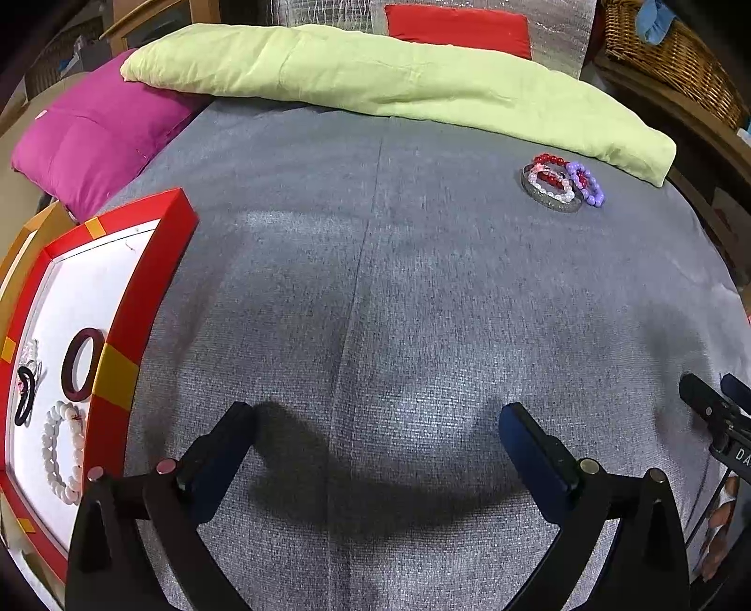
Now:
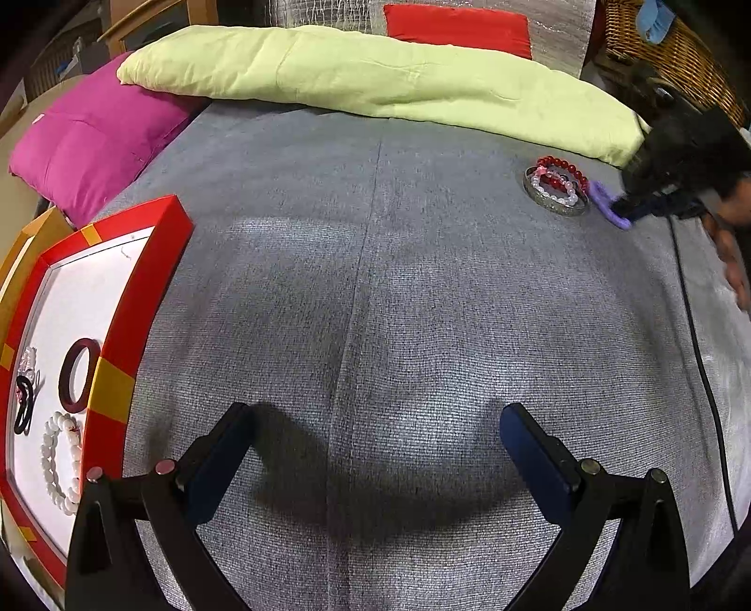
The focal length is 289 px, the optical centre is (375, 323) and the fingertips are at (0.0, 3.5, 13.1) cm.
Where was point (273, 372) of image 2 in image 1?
[277, 358]
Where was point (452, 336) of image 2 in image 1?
[450, 324]
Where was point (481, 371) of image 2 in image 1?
[479, 357]
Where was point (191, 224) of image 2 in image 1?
[196, 217]
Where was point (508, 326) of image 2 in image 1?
[505, 316]
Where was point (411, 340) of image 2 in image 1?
[411, 327]
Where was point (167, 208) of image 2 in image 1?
[173, 201]
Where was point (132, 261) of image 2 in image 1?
[137, 253]
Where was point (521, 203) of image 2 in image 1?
[518, 200]
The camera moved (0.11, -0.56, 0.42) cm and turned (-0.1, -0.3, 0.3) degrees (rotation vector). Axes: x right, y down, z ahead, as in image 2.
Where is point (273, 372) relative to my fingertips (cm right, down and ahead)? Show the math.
Match in image 1: (277, 358)
Lens distortion: small
With the camera's turn undone = (277, 358) rotated by (0.1, 0.3, -0.3) degrees = (279, 358)
Disparity in y = 358 - 372 = -14 px
Pixels from centre = 358 - 323 = 35 px
Depth = (focal length * move down - pixels from centre * move ahead) / disparity = (289 * (-0.56) - 35 * 0.42) / (-14) = (-161.84 - 14.7) / (-14) = -176.54 / (-14) = 12.6 cm
Right of the camera ~ -4.7 cm
Down from the camera ~ 2.3 cm
Offset = (right, down, depth) - fingertips = (-4.7, 2.3, 12.6) - (0.0, 3.5, 13.1) = (-4.7, -1.2, -0.5) cm
Between the fingers? maybe
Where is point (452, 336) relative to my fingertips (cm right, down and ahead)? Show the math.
Match in image 1: (450, 324)
Lens distortion: small
With the camera's turn undone = (450, 324) rotated by (0.1, 0.3, -0.3) degrees = (452, 323)
Disparity in y = 323 - 336 = -13 px
Pixels from centre = 323 - 323 = 0 px
Depth = (focal length * move down - pixels from centre * move ahead) / disparity = (289 * (-0.56) - 0 * 0.42) / (-13) = (-161.84 - 0) / (-13) = -161.84 / (-13) = 12.4 cm
Right of the camera = (x - centre x) * depth / focal length = (452 - 375) * 12.4 / 289 = 3.3 cm
Down from the camera = (y - centre y) * depth / focal length = (336 - 323) * 12.4 / 289 = 0.6 cm
Offset = (right, down, depth) - fingertips = (3.3, 0.6, 12.4) - (0.0, 3.5, 13.1) = (3.3, -2.9, -0.7) cm
Between the fingers? no
